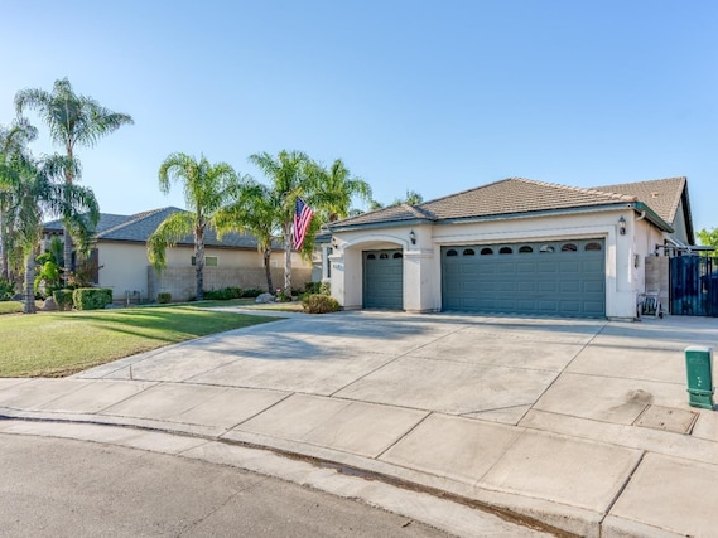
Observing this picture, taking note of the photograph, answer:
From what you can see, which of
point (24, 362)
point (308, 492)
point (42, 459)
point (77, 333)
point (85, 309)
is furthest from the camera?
point (85, 309)

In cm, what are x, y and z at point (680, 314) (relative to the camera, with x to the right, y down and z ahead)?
(1067, 151, 1546)

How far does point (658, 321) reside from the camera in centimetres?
1368

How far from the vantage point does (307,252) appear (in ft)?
87.8

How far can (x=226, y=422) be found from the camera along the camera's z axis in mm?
7095

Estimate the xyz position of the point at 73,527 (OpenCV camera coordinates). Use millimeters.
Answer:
(-2470, 2245, 4241)

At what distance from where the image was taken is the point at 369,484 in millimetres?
5062

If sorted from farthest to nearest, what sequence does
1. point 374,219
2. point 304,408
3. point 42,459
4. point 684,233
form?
point 684,233 → point 374,219 → point 304,408 → point 42,459

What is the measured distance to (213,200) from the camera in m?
25.2

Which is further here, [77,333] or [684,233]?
[684,233]

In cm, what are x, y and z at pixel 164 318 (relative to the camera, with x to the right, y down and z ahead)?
(-664, 169, 1663)

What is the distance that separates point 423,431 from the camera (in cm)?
619

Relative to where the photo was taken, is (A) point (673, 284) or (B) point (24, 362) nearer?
(B) point (24, 362)

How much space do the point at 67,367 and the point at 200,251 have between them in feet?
54.8

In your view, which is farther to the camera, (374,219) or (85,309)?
(85,309)

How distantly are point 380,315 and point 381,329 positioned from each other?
11.5 feet

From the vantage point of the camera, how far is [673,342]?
1026cm

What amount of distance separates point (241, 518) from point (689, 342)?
1014 centimetres

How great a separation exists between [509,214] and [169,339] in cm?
1110

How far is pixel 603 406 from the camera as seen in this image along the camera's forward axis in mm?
6513

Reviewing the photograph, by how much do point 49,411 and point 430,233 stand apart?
12953mm

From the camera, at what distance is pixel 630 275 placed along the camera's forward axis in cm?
1377

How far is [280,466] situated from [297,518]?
1308 mm
